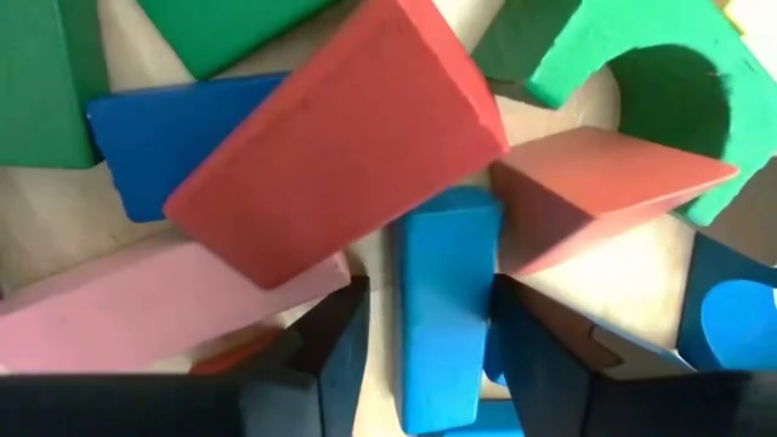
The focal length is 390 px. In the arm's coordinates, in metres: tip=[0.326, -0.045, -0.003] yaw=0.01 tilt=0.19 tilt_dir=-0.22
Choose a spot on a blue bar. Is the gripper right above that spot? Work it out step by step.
Blue bar: at (442, 311)
Where the gripper would land: (428, 287)
Error right in the image ≈ 0.001 m
Error up in the image ≈ -0.002 m
Image right, in the arm's axes = (cos(yaw), sin(yaw)) = (cos(0.01), sin(0.01)) = (1.000, 0.010)
Image up, in the arm's axes = (-sin(yaw), cos(yaw)) = (-0.010, 1.000)
Move = error right · image right + error up · image up = 0.001 · (1.000, 0.010) + (-0.002) · (-0.010, 1.000) = (0.001, -0.002) m
Goal = tip + move = (0.326, -0.045) + (0.001, -0.002) = (0.327, -0.047) m
Distance to move = √(0.001² + (-0.002)²) = 0.002 m
Lined up (within 0.02 m)? 0.002 < 0.02, so yes
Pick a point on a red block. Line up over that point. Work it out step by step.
Red block: at (340, 158)
Where the gripper would land: (428, 287)
Error right in the image ≈ -0.025 m
Error up in the image ≈ 0.043 m
Image right, in the arm's axes = (cos(yaw), sin(yaw)) = (cos(0.01), sin(0.01)) = (1.000, 0.010)
Image up, in the arm's axes = (-sin(yaw), cos(yaw)) = (-0.010, 1.000)
Move = error right · image right + error up · image up = -0.025 · (1.000, 0.010) + 0.043 · (-0.010, 1.000) = (-0.025, 0.043) m
Goal = tip + move = (0.326, -0.045) + (-0.025, 0.043) = (0.301, -0.002) m
Distance to move = √((-0.025)² + 0.043²) = 0.050 m
Lined up to begin with (within 0.02 m)? 0.050 ≥ 0.02, so no
